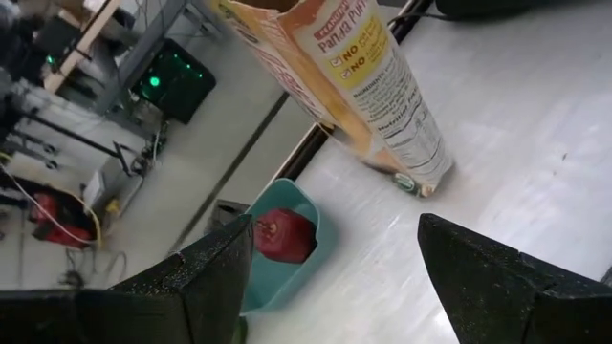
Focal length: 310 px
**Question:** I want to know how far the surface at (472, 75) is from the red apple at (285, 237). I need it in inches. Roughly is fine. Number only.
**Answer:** 12

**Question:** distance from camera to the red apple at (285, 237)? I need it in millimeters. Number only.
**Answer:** 325

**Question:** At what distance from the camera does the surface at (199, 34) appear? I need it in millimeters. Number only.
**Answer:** 2800

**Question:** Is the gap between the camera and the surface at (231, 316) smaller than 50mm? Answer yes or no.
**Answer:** No

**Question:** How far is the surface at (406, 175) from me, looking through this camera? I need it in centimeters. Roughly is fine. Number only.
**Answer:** 30

